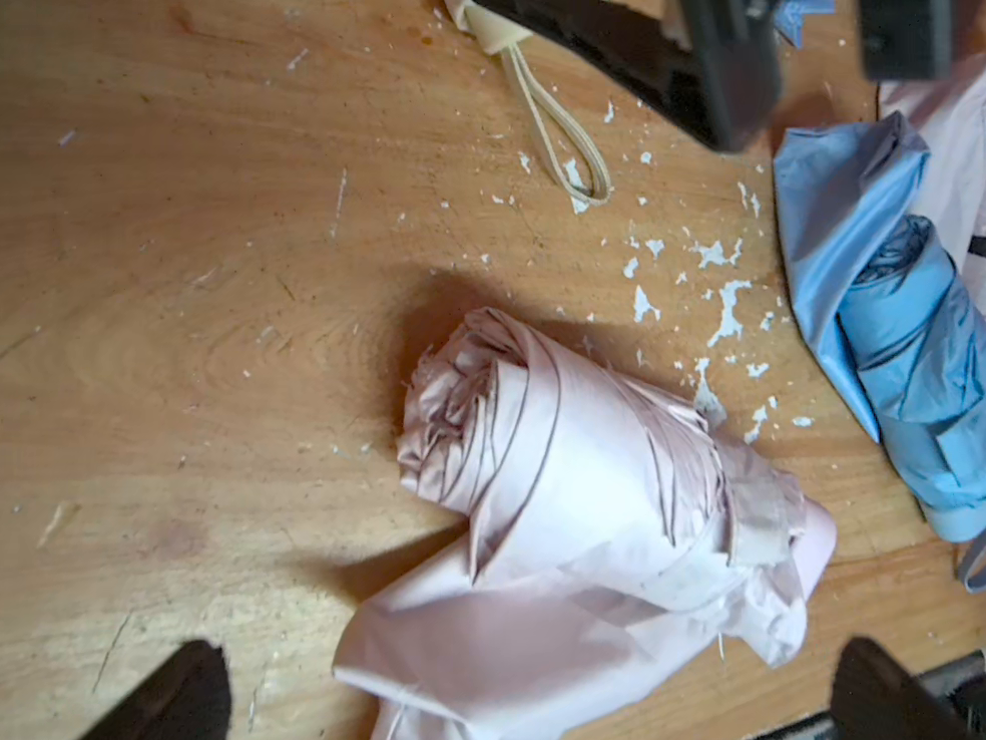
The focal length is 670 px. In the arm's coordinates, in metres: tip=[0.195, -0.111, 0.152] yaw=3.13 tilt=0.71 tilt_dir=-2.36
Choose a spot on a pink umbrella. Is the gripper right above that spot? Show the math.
Pink umbrella: at (555, 459)
Where the gripper would land: (302, 468)
Offset right in the image ≈ 0.061 m
Offset up in the image ≈ 0.006 m
Image right, in the arm's axes = (cos(yaw), sin(yaw)) = (cos(3.13), sin(3.13)) = (-1.000, 0.012)
Image up, in the arm's axes = (-sin(yaw), cos(yaw)) = (-0.012, -1.000)
Move = offset right * image right + offset up * image up = 0.061 * (-1.000, 0.012) + 0.006 * (-0.012, -1.000) = (-0.061, -0.005) m
New position = tip + move = (0.195, -0.111) + (-0.061, -0.005) = (0.134, -0.116) m
Distance to move = sqrt((-0.061)^2 + (-0.005)^2) = 0.061 m
Lined up (within 0.02 m)? 0.061 >= 0.02, so no
